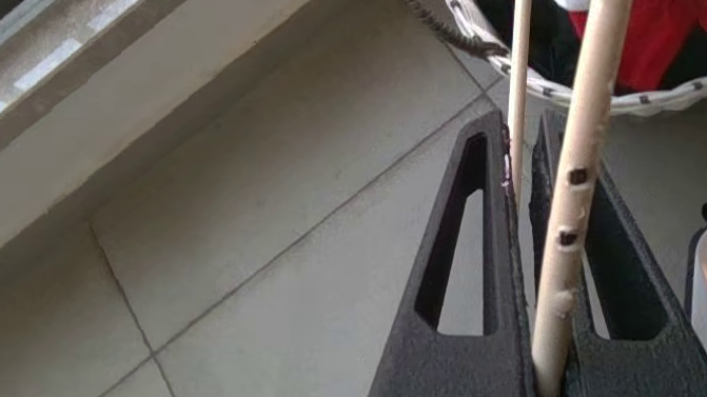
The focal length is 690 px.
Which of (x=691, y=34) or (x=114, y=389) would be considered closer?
(x=691, y=34)

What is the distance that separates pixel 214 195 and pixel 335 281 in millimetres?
241

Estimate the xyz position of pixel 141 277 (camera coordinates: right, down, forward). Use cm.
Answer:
(-30.9, 11.6, 108.9)

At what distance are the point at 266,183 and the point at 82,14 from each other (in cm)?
33.4

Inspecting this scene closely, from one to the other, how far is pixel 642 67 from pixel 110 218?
0.850 meters

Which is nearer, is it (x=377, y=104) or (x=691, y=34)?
(x=691, y=34)

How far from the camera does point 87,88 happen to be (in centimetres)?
90.8

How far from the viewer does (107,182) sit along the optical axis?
1097 mm

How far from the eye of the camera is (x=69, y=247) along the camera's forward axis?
45.11 inches

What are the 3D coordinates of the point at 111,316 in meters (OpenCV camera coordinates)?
(-0.353, 0.174, 1.095)

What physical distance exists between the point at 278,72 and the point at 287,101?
0.052m

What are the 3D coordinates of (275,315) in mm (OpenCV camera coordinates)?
(-104, 163, 997)

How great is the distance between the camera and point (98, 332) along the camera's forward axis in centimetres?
109.6

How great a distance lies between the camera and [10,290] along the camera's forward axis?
1169mm

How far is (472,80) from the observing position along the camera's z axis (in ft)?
3.140

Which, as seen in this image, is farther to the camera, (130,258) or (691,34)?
(130,258)

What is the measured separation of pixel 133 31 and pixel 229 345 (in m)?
0.447

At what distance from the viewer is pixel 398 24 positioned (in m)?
1.019

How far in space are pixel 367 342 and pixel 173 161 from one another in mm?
425

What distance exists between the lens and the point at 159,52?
917 millimetres

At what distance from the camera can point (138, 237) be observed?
3.628 feet
